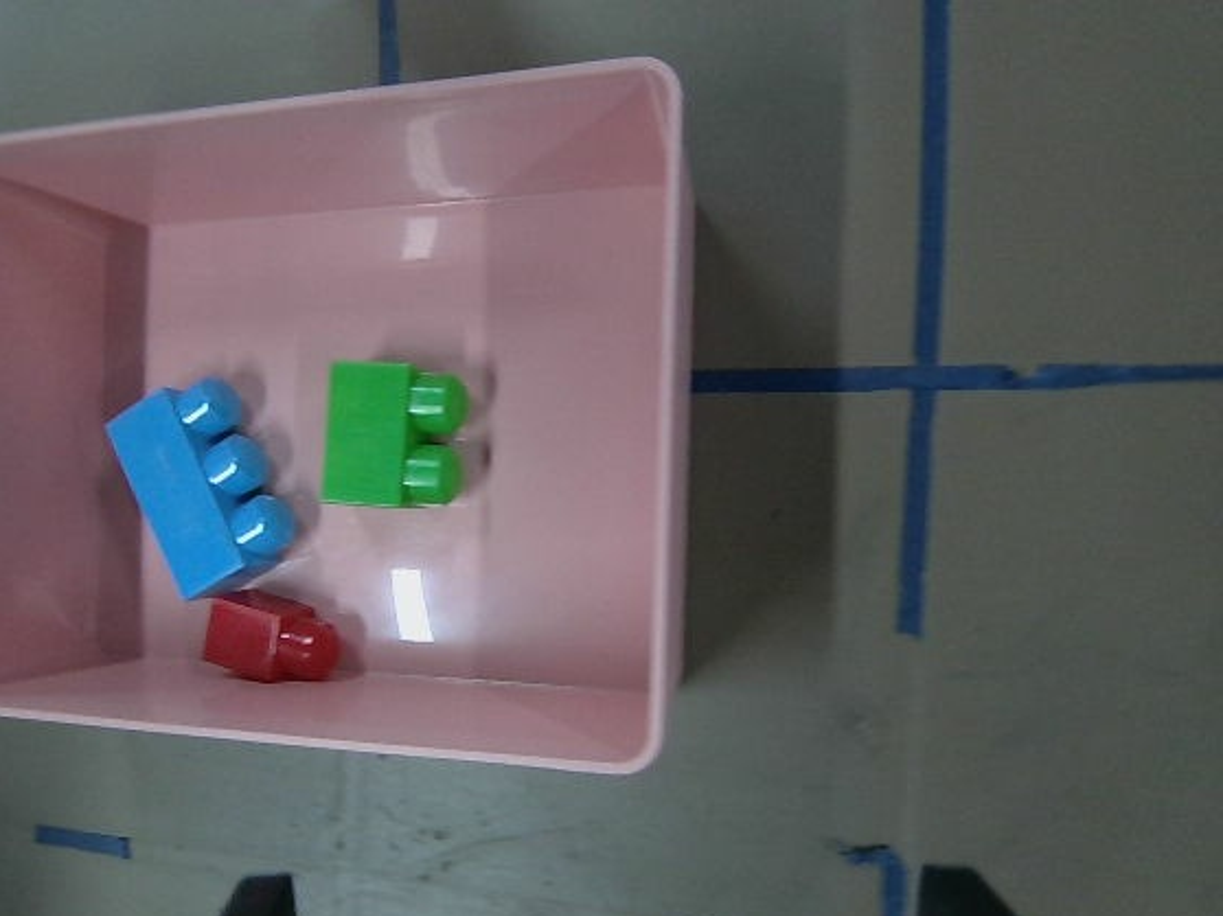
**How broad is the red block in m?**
About 0.039 m.

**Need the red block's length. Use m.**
About 0.060 m.

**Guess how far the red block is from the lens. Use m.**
About 0.464 m.

